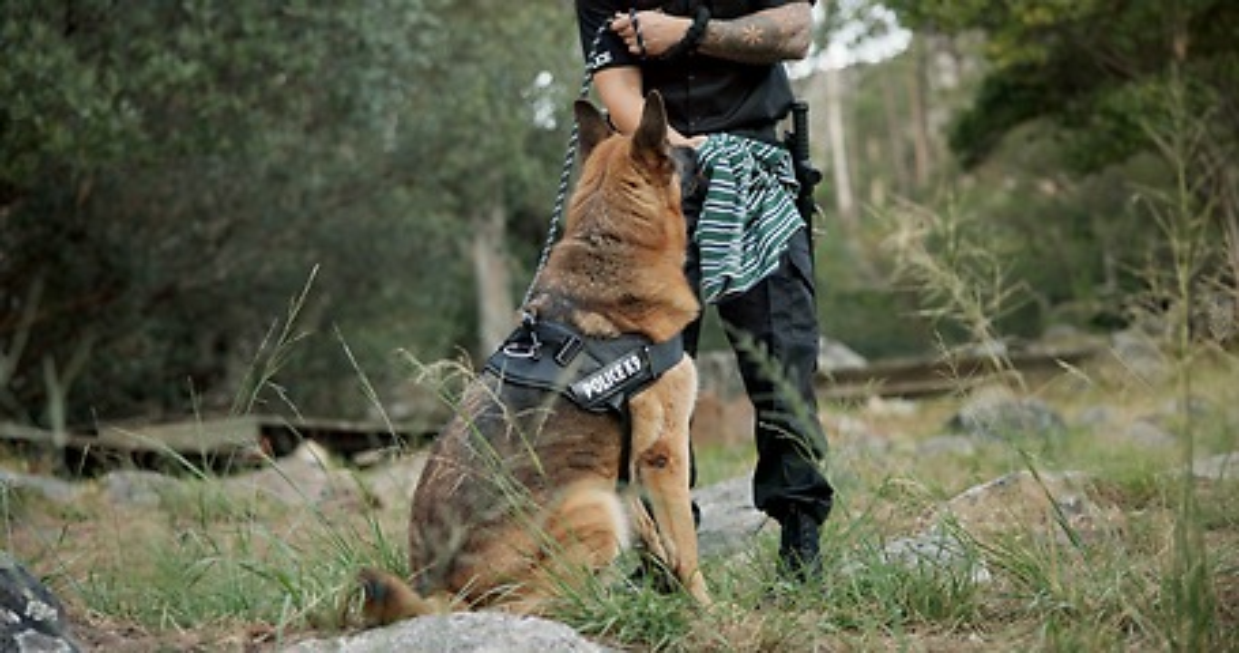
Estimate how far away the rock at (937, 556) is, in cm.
443.0
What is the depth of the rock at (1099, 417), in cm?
1323.4
